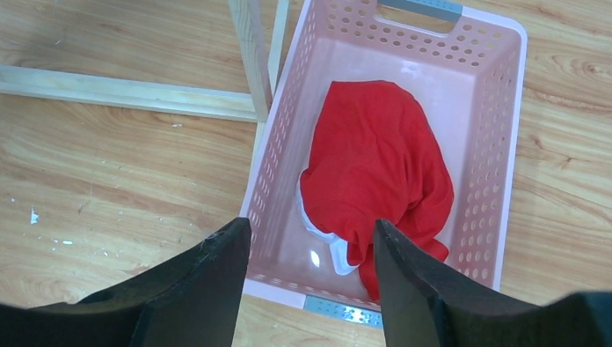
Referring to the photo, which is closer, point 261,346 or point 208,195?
point 261,346

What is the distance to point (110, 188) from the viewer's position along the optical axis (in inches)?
15.06

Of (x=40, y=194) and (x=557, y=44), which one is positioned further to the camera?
(x=557, y=44)

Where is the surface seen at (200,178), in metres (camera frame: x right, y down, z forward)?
(-0.105, 0.005, 0.387)

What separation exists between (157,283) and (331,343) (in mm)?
301

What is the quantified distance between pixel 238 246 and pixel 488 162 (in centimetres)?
29.0

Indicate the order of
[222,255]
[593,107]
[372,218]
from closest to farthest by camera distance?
[222,255] < [372,218] < [593,107]

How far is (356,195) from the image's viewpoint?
12.03 inches

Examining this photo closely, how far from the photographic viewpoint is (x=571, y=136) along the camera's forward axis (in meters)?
0.41

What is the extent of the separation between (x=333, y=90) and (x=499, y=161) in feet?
0.53

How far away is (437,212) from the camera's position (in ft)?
1.03

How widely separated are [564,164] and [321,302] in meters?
0.32

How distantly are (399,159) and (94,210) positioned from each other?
0.29 metres

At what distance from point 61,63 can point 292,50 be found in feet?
0.87

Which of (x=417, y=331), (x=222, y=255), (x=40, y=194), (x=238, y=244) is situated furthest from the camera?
(x=40, y=194)

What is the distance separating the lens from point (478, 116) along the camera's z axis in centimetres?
39.2

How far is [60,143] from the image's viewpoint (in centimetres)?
39.4

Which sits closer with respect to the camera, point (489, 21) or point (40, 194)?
point (489, 21)

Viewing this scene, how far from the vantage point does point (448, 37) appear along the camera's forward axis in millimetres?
377

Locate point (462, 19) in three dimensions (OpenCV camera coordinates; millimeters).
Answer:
(149, -146, 352)

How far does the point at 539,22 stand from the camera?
0.44m

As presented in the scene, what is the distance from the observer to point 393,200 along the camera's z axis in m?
0.31

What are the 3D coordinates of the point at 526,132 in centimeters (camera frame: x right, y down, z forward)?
(24.6, -4.5, 40.7)
